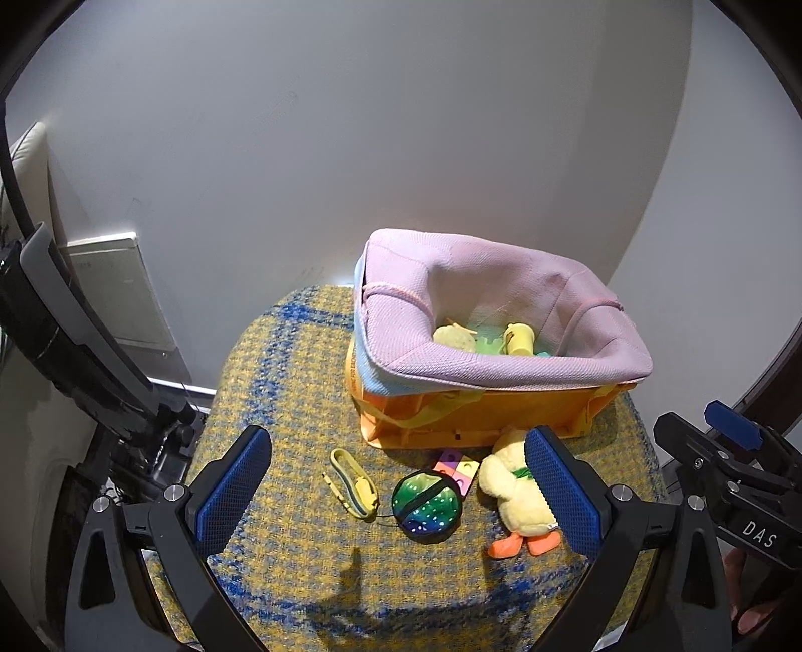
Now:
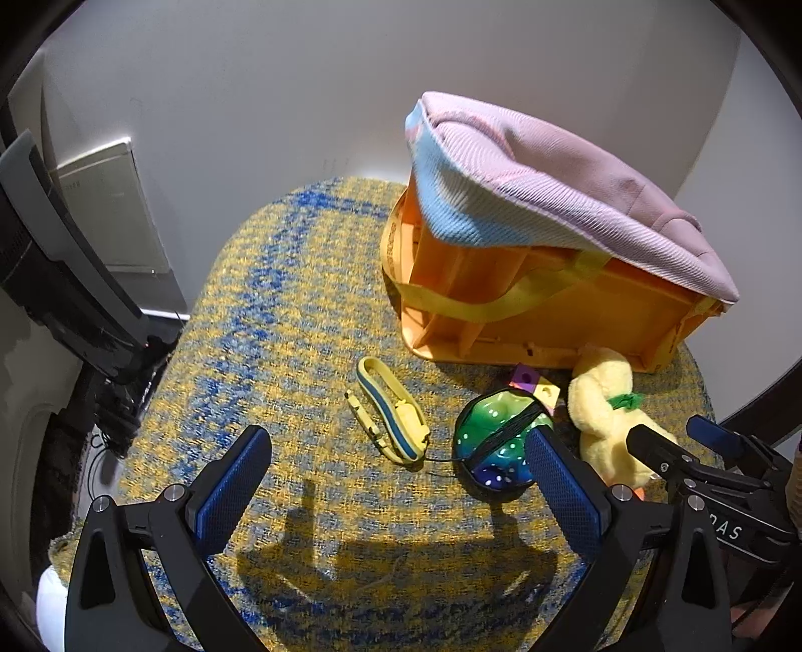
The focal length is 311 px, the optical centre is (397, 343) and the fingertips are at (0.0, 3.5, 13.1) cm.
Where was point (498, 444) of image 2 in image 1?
[415, 506]
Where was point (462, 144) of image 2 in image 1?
[379, 325]
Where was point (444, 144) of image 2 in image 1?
[365, 329]
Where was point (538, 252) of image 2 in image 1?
[430, 393]
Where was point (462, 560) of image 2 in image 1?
[403, 580]
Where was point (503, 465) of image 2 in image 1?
[419, 519]
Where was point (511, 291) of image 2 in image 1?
[421, 411]
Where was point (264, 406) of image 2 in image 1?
[270, 482]
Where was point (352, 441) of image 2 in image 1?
[328, 503]
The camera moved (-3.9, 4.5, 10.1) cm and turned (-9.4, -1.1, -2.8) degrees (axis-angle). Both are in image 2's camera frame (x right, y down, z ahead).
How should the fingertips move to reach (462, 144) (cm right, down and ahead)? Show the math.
In image 1: (379, 325)
Lens distortion: too large to triangulate
Estimated depth ≈ 12.2 cm
Right of the camera ≈ 3.0 cm
Down from the camera ≈ -9.4 cm
From the fingertips = (right, down, depth) - fingertips = (3.0, -9.4, 12.2) - (0.0, 3.5, 13.1) = (3.0, -12.9, -0.9) cm
Would closing now pinch that exact spot? no
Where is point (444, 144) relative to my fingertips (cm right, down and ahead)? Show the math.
In image 1: (365, 329)
Lens distortion: too large to triangulate
Estimated depth ≈ 12.3 cm
Right of the camera ≈ 2.2 cm
Down from the camera ≈ -9.3 cm
From the fingertips = (right, down, depth) - fingertips = (2.2, -9.3, 12.3) - (0.0, 3.5, 13.1) = (2.2, -12.8, -0.8) cm
Would closing now pinch that exact spot? no
